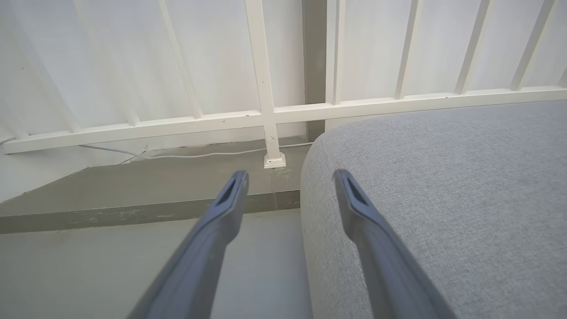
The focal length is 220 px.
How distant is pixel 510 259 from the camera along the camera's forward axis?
13.9 cm

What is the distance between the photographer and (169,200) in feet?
2.043

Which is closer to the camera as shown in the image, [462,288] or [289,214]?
[462,288]

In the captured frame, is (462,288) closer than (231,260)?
Yes

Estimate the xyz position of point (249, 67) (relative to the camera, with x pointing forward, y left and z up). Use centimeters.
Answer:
(79.0, 12.6, 33.7)

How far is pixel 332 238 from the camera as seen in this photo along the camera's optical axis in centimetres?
22.4

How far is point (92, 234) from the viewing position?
633mm

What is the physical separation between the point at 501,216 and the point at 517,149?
0.109 metres

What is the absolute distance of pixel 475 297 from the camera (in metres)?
0.129

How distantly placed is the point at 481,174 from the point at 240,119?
0.547 m

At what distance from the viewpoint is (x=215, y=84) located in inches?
32.33

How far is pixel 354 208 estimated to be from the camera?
3.28 inches

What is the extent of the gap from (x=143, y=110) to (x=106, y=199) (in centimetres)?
37.8

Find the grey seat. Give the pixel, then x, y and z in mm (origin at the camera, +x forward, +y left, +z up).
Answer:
[443,200], at (190, -142, -36)

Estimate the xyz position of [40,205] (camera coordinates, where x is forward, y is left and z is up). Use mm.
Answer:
(649, 773, -147)

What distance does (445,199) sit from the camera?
19.0 cm

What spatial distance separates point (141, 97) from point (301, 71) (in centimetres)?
62.5

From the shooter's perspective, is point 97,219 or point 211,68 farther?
point 211,68
